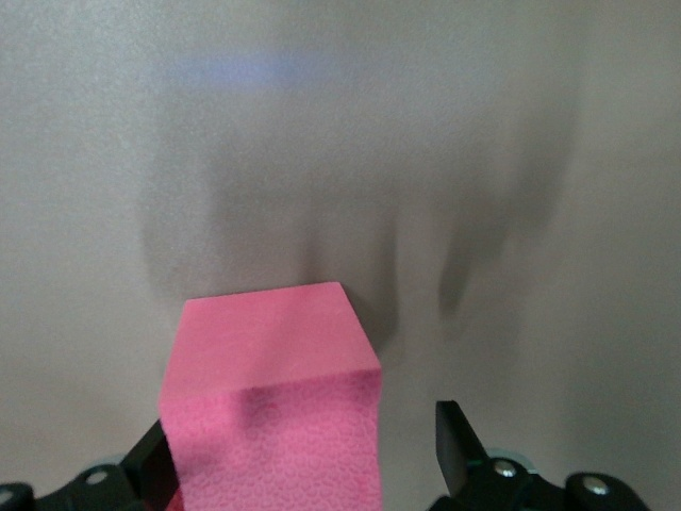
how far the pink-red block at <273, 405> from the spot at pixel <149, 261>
~82 millimetres

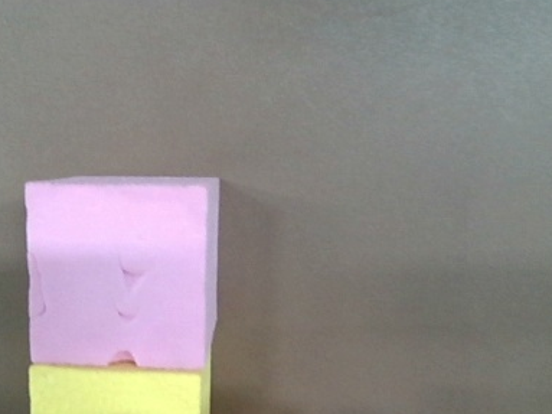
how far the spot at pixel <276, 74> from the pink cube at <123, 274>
~105 millimetres

